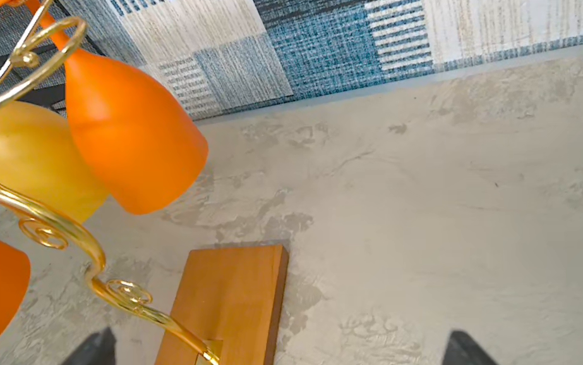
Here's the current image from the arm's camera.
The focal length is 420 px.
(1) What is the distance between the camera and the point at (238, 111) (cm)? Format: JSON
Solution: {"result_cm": 70.8}
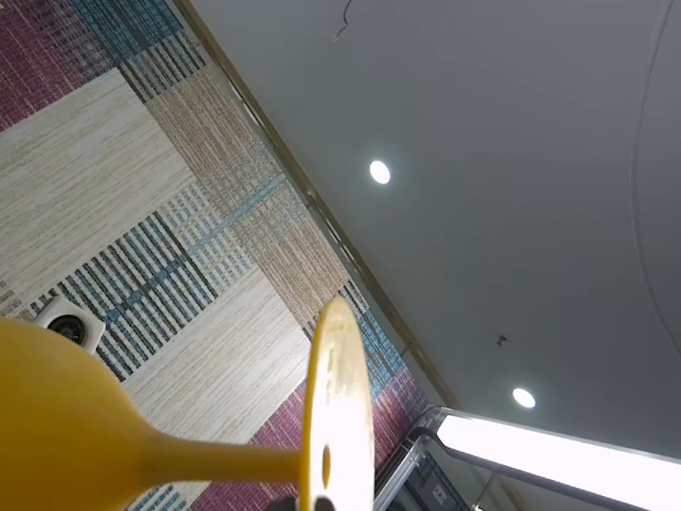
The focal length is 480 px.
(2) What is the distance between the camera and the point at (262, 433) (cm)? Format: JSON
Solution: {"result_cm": 78.0}
